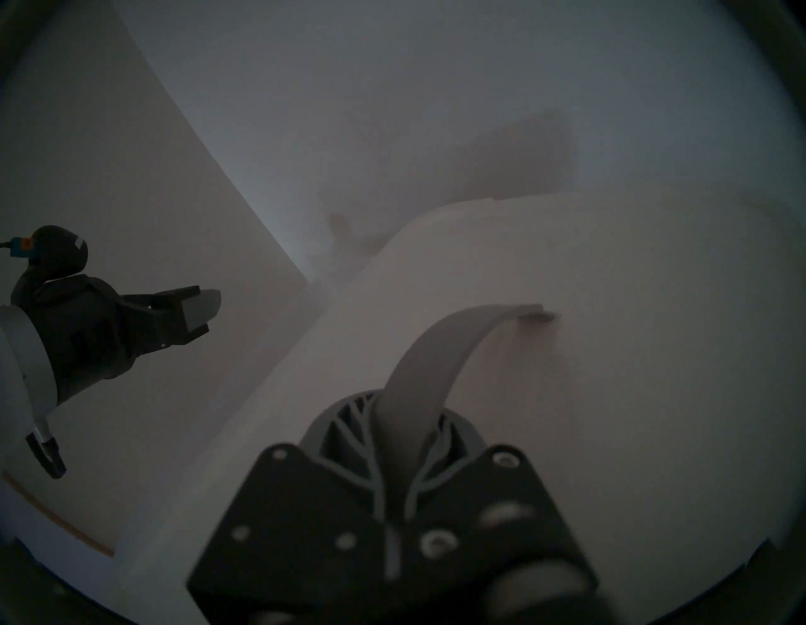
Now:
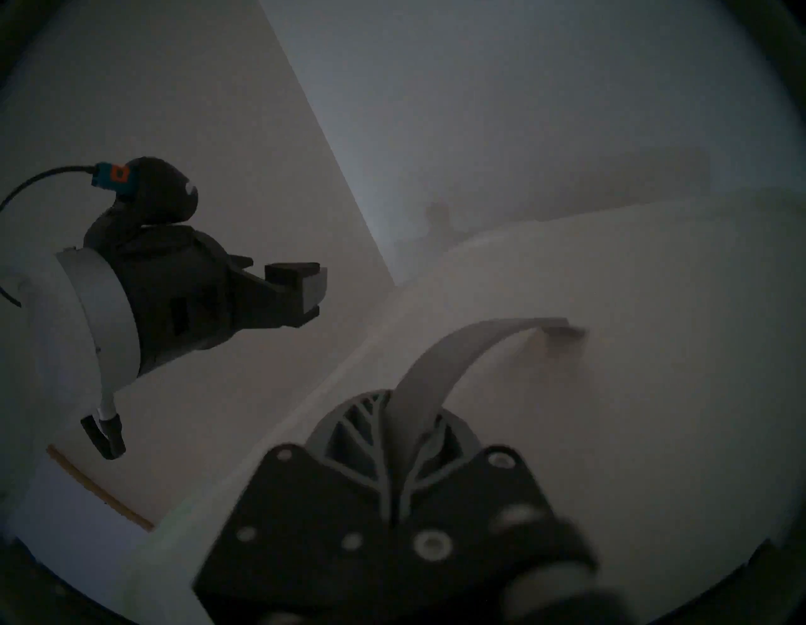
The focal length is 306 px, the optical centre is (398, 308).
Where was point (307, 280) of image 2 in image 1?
[186, 302]
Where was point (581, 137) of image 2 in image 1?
[440, 130]
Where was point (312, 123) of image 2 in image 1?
[206, 157]
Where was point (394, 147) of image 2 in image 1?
[283, 167]
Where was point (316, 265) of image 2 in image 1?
[196, 287]
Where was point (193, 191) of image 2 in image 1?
[82, 245]
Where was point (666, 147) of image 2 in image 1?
[518, 120]
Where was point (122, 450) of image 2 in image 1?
[63, 470]
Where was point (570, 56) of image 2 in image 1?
[413, 56]
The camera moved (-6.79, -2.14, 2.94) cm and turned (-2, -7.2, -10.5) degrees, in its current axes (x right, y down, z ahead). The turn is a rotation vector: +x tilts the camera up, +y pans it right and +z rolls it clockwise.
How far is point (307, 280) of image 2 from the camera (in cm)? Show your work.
Match in image 1: (186, 302)
Lens distortion: too large to triangulate
Estimated depth ≈ 20.0 cm
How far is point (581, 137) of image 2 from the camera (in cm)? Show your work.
Match in image 1: (440, 130)
Lens distortion: too large to triangulate
Estimated depth ≈ 30.1 cm
